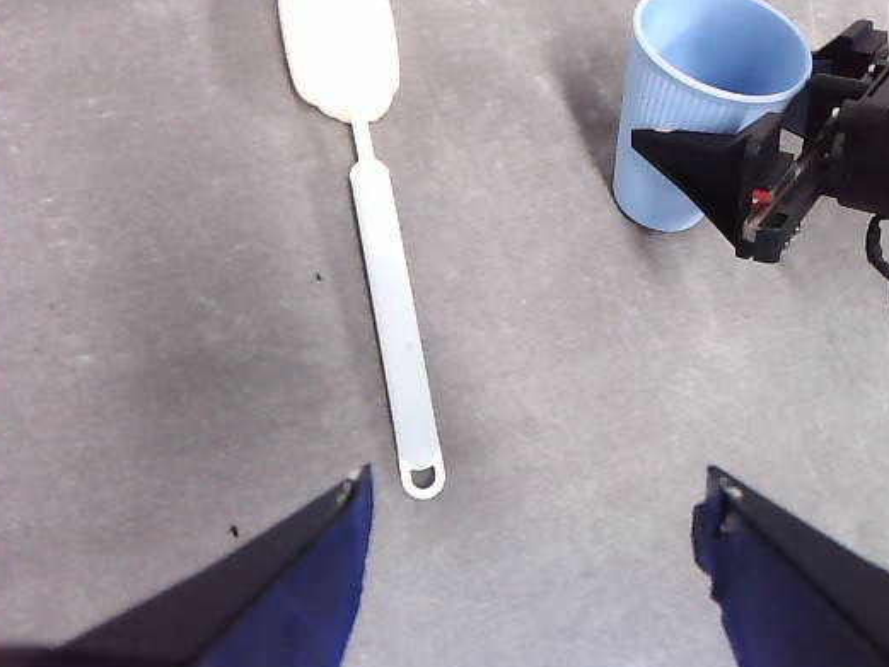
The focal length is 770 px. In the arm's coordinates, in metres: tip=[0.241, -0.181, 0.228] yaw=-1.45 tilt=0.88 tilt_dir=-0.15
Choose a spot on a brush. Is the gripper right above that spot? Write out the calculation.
Brush: pixel (376, 203)
Spot straight below the gripper: (378, 640)
Offset right in the picture ≈ -0.021 m
Offset up in the picture ≈ 0.199 m
Picture right, in the arm's axes = (cos(yaw), sin(yaw)) = (cos(-1.45), sin(-1.45)) = (0.121, -0.993)
Picture up, in the arm's axes = (-sin(yaw), cos(yaw)) = (0.993, 0.121)
Move = offset right × picture right + offset up × picture up = -0.021 × (0.121, -0.993) + 0.199 × (0.993, 0.121) = (0.195, 0.045) m
Target = tip + move = (0.241, -0.181) + (0.195, 0.045) = (0.436, -0.136) m
Distance to move = √(0.195² + 0.045²) = 0.200 m
Lined up (within 0.02 m)? 0.200 ≥ 0.02, so no
